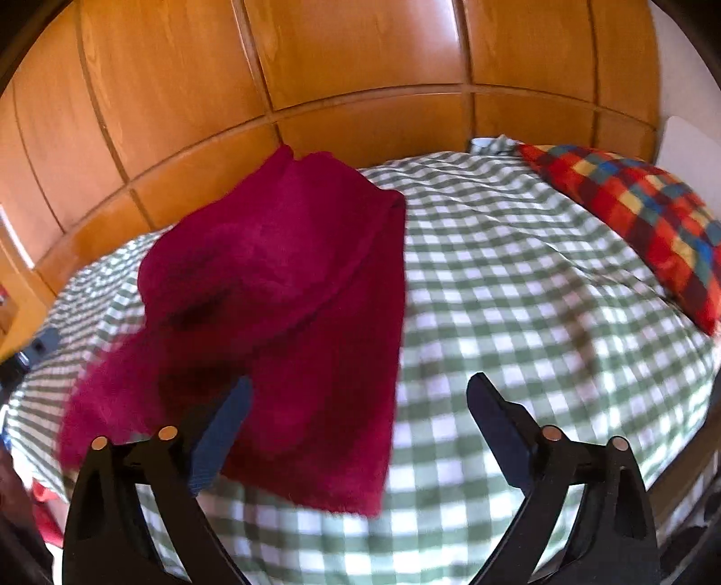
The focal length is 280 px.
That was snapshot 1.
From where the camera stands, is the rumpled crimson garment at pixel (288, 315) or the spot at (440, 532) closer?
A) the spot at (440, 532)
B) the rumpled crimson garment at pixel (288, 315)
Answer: A
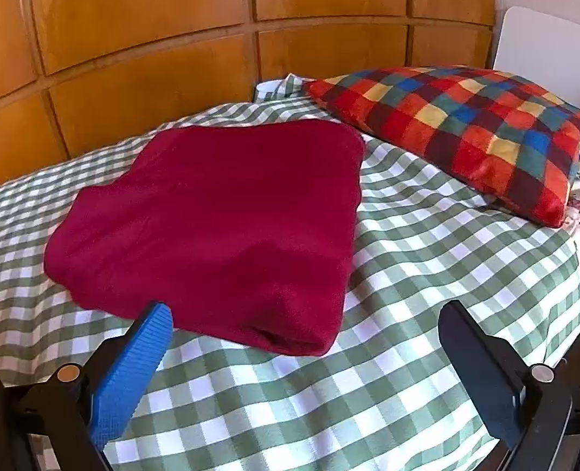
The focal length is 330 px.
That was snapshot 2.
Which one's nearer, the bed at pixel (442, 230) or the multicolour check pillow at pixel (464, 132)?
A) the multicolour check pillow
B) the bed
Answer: B
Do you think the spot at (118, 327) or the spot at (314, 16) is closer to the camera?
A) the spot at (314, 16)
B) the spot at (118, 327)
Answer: B
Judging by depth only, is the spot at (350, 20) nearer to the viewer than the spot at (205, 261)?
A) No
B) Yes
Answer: A
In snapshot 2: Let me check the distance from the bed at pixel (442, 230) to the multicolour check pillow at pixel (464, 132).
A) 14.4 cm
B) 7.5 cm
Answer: A
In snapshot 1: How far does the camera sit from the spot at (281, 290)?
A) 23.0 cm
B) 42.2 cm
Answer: A
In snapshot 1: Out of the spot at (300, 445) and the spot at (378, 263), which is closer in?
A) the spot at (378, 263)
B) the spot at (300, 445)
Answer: B
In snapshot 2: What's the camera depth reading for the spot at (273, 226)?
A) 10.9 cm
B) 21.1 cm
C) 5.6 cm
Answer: B
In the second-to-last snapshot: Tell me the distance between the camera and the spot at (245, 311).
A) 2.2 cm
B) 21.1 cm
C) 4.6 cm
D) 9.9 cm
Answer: B
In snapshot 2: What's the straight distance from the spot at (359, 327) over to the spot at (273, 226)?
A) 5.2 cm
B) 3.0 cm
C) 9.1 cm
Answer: C
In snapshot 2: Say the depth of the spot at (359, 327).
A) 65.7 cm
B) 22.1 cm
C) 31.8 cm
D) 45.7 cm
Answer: B
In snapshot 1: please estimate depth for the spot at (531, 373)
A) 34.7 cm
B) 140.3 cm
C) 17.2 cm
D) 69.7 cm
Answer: C
